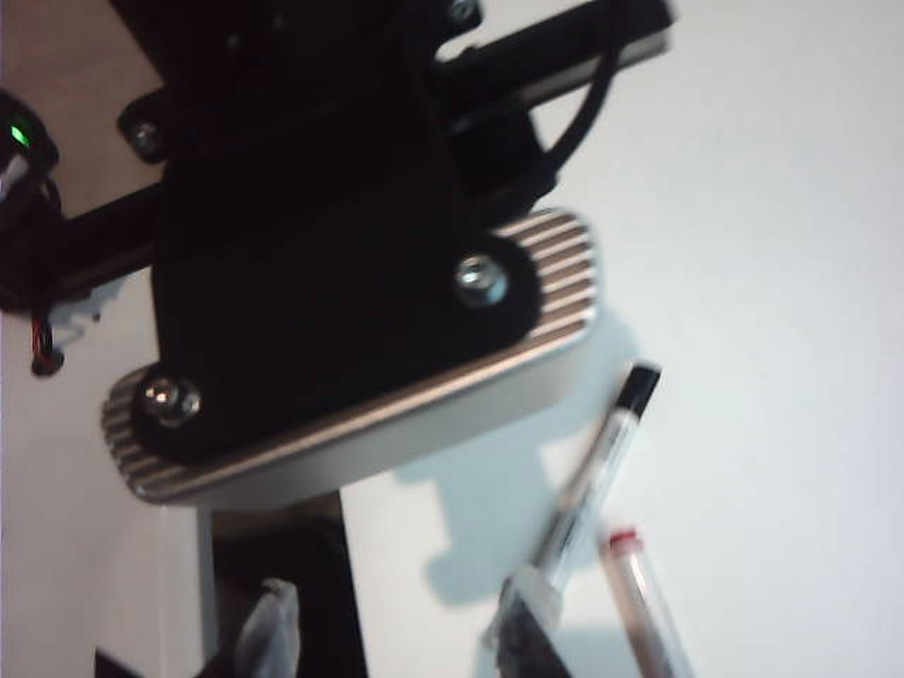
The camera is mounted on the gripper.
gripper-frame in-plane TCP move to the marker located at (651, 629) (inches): 3.6 to the right and 7.0 down
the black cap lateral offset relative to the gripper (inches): 3.9 to the right
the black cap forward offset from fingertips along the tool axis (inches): 8.4
